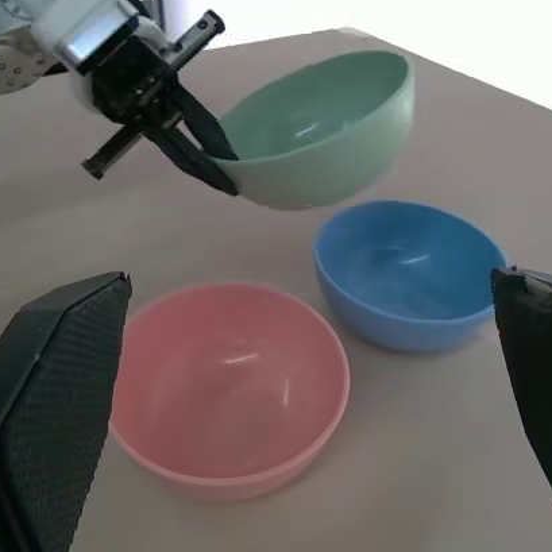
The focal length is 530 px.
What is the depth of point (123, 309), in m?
0.095
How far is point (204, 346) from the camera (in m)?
0.333
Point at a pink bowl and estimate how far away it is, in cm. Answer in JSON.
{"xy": [231, 393], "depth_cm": 32.7}
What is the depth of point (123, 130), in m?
0.343
